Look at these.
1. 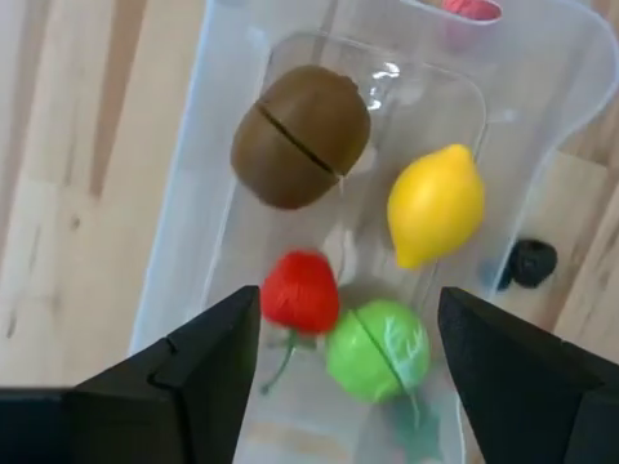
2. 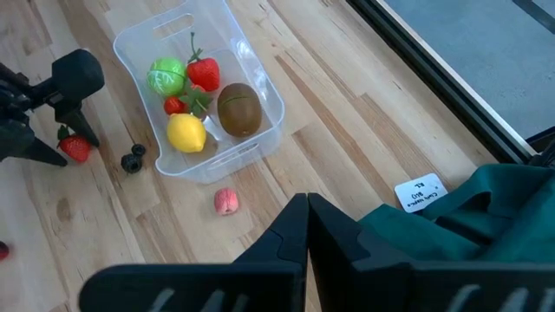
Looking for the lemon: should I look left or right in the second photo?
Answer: Left.
